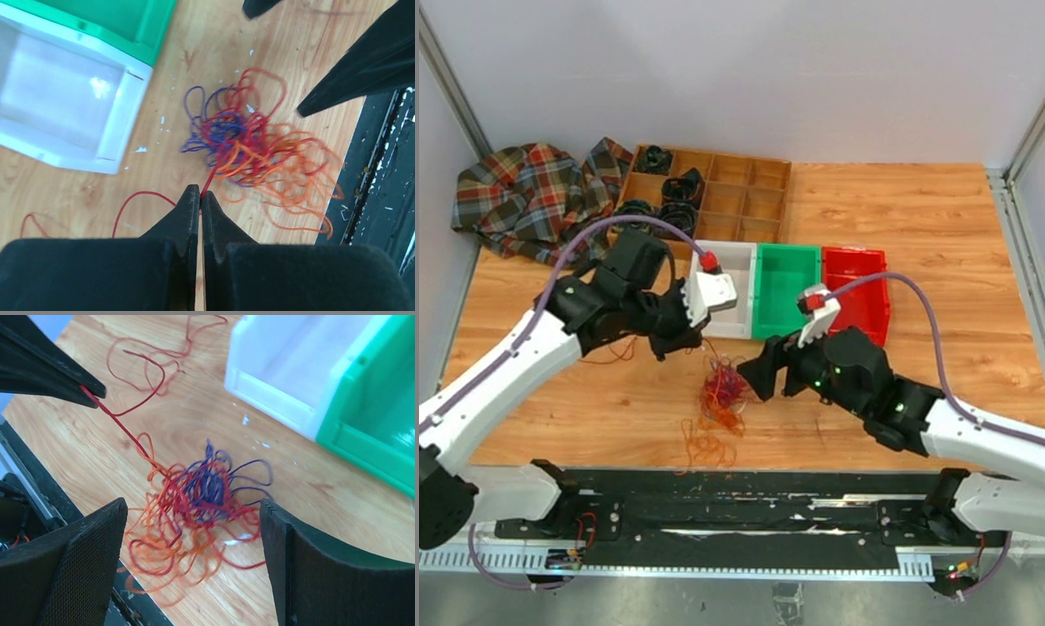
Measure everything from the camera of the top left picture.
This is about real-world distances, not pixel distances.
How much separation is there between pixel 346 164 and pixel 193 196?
0.857ft

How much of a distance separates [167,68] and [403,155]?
0.933ft

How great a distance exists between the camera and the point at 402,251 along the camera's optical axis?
0.323m

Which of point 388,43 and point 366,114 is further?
point 366,114

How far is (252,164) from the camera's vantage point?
0.998 ft

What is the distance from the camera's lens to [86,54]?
0.296 metres

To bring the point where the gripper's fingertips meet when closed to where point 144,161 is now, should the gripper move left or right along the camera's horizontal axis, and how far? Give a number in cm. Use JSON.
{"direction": "left", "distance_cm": 7.0}

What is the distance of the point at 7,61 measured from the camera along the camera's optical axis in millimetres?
316

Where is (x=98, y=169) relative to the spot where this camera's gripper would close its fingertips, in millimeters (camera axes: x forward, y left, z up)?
(132, 107, 7)

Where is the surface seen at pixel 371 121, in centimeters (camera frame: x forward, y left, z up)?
(32.1, -18.6, 3.9)

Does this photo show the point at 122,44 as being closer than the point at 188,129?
Yes

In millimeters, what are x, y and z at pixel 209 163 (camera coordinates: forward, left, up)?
(325, -2, -9)

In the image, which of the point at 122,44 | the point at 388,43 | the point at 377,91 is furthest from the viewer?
the point at 122,44

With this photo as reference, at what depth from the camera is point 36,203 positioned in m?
0.334

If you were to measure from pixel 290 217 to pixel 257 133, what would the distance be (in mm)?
106

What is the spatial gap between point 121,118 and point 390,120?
0.979 feet

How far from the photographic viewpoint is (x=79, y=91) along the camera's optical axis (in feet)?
1.055

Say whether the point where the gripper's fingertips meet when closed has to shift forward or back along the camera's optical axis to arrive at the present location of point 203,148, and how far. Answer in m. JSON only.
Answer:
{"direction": "forward", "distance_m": 0.174}

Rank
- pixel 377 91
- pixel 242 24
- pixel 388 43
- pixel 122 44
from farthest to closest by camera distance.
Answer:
pixel 242 24, pixel 122 44, pixel 377 91, pixel 388 43

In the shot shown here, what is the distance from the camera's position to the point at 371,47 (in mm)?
108

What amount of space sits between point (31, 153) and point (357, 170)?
1.123 ft

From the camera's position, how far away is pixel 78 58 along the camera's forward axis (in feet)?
1.046

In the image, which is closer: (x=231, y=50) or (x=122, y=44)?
(x=122, y=44)

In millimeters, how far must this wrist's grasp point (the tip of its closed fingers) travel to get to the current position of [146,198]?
196

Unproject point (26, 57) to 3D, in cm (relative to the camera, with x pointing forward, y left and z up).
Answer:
(32.0, 21.1, 11.4)

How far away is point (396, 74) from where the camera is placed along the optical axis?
0.131 metres

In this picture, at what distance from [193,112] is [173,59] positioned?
0.065 metres
